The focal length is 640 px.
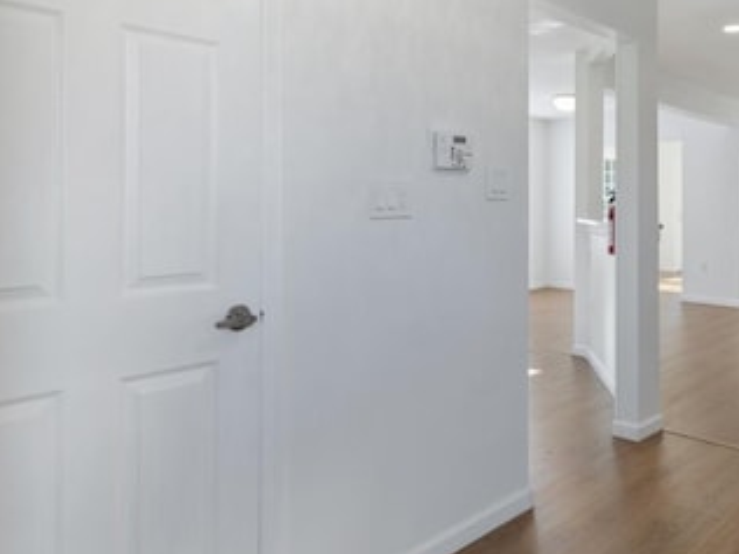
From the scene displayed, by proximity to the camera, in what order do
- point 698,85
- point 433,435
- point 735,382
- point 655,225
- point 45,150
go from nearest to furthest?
point 45,150, point 433,435, point 655,225, point 735,382, point 698,85

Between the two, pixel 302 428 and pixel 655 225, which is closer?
pixel 302 428

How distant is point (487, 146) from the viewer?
2326 mm

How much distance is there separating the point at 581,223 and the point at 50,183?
4.24 m

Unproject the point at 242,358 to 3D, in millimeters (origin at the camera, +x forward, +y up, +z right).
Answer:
(1819, -205, -307)

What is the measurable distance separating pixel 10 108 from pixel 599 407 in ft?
11.1

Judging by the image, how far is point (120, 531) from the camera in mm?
1687

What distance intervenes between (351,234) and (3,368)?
0.88 metres

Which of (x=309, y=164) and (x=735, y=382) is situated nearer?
(x=309, y=164)

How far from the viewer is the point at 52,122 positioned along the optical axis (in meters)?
1.50

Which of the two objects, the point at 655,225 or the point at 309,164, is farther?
the point at 655,225

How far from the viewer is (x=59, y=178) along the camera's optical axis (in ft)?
5.00

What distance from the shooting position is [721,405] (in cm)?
365

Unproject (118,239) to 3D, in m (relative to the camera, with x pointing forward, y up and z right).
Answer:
(1.61, 0.09, -0.54)

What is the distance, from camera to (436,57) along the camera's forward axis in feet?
6.99

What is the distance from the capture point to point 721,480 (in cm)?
271

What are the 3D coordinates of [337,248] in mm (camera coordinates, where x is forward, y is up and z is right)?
(1967, 90, -75)

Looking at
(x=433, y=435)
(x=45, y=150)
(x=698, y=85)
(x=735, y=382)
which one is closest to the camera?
(x=45, y=150)

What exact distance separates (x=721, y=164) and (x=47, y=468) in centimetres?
756

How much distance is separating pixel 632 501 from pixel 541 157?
22.9 ft

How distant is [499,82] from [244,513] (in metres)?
1.64

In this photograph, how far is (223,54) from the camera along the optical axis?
5.60 ft

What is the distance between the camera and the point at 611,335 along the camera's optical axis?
409cm
